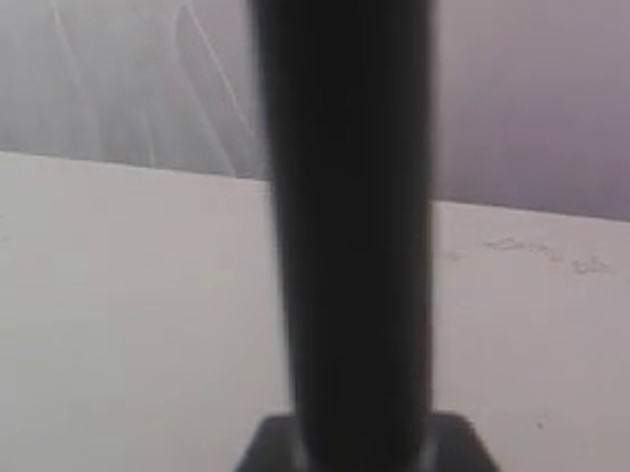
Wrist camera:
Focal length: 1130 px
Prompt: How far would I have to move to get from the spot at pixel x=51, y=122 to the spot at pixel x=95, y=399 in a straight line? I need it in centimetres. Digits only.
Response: 43.3

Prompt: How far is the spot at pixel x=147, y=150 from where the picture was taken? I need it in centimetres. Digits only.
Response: 93.3

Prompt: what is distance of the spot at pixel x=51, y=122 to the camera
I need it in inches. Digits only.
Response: 38.6

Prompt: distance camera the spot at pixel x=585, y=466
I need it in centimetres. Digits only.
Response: 48.3

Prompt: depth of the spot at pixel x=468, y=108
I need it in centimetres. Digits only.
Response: 68.7

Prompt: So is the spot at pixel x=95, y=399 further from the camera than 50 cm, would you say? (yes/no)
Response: yes

